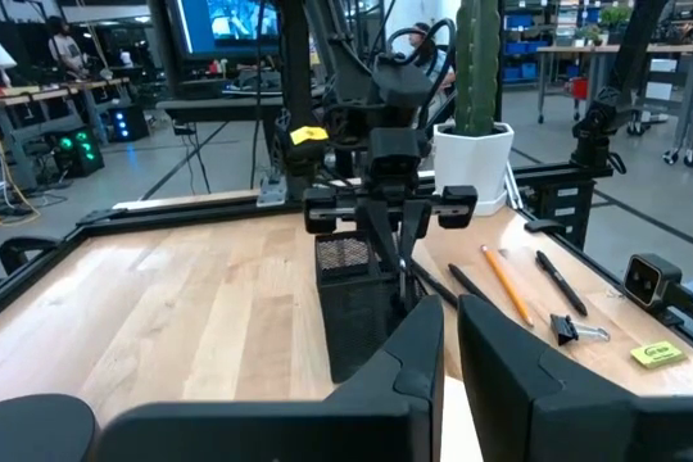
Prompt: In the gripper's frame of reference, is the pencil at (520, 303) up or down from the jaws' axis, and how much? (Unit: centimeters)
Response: 17.1 down

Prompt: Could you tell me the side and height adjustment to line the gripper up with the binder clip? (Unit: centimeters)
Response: 14.7 right / 16.8 down

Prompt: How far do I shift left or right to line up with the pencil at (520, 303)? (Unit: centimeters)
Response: 11.2 right

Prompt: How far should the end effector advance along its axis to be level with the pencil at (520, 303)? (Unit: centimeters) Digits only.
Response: 30.7

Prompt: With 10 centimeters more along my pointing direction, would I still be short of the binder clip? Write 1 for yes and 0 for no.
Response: 1

